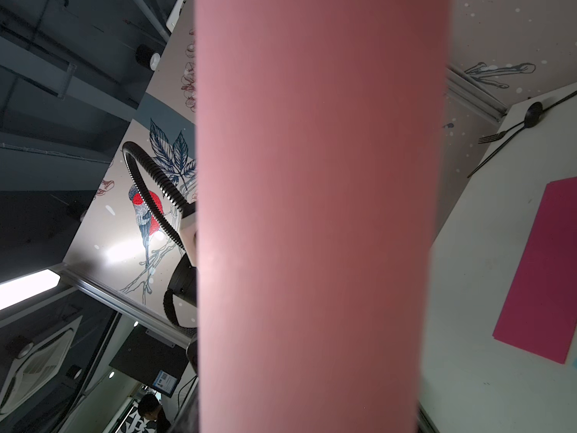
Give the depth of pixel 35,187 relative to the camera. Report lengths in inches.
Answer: 89.3 inches.
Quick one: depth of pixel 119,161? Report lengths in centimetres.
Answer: 77.7 centimetres.
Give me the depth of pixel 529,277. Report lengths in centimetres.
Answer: 46.6 centimetres.
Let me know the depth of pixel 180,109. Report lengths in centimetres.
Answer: 77.3 centimetres.
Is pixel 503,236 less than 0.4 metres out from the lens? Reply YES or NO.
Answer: NO.
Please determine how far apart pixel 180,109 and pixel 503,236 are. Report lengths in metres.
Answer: 0.870 metres.
